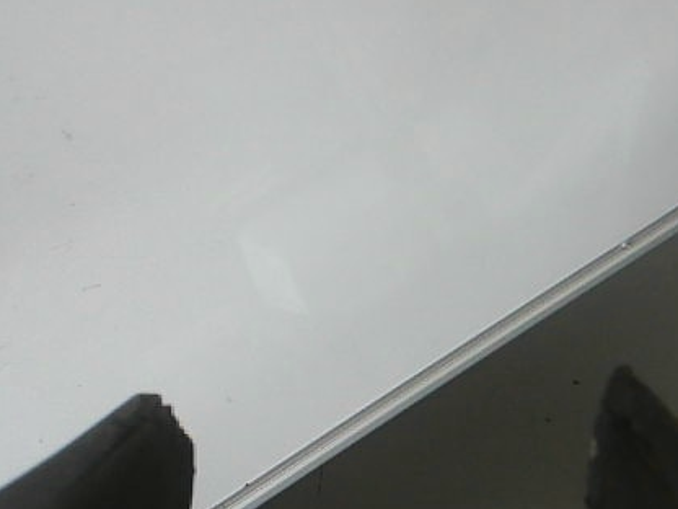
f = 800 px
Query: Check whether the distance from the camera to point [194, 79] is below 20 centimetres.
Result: no
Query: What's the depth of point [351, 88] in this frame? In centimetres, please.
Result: 36.5 centimetres
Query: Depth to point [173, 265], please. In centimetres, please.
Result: 37.2 centimetres
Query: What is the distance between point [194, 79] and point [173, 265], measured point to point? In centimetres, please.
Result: 8.6 centimetres
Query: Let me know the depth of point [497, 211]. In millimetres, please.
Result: 429 millimetres
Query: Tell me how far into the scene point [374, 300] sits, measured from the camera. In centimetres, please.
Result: 42.5 centimetres
